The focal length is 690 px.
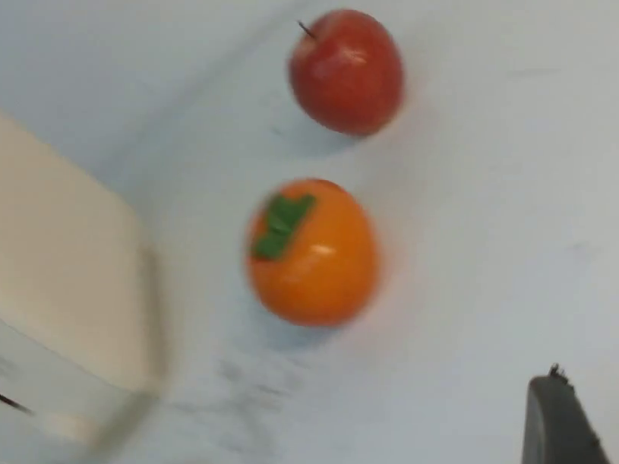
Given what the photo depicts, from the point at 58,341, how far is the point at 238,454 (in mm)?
144

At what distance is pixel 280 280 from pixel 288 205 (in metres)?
0.04

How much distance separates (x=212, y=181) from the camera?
0.65 m

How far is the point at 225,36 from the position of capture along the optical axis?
30.44 inches

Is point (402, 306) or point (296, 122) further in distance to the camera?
point (296, 122)

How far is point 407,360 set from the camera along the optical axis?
13.41 inches

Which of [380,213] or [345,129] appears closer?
[380,213]

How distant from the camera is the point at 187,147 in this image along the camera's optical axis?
741 millimetres

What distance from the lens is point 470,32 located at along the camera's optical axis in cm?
49.1

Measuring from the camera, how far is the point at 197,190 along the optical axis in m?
0.66

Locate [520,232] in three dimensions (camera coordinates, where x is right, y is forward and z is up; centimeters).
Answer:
(10.5, 33.7, 0.0)

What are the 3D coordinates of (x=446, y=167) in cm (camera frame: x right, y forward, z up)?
(8.2, 41.0, 3.9)

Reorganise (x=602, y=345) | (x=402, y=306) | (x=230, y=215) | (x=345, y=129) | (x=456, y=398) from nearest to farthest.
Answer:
(x=602, y=345), (x=456, y=398), (x=402, y=306), (x=345, y=129), (x=230, y=215)

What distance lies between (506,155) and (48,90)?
57.7 cm

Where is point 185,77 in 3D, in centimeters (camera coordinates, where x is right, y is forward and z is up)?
(-13.8, 79.7, 17.3)

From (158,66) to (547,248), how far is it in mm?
576

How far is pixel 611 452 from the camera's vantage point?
24.1cm

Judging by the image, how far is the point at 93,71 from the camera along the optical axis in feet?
2.56

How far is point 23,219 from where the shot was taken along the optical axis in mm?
496

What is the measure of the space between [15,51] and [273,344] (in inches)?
19.79

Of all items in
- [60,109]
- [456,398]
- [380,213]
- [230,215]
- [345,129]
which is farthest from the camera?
[60,109]

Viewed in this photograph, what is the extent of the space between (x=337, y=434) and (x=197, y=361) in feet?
0.54

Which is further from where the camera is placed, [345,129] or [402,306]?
[345,129]
